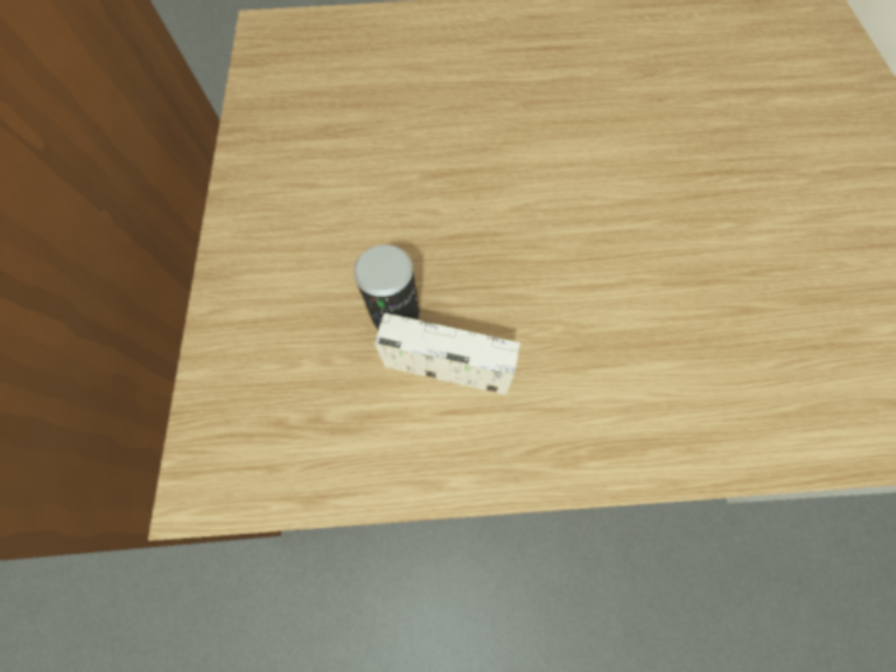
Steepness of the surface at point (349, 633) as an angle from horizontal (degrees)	0 deg
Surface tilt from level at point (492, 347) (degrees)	0 deg
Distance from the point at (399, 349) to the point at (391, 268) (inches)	3.6 inches
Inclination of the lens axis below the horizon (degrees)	67 deg
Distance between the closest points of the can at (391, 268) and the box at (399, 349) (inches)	0.2 inches
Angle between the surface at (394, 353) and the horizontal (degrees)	89 deg
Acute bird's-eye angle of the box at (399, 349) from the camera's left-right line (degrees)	14 deg
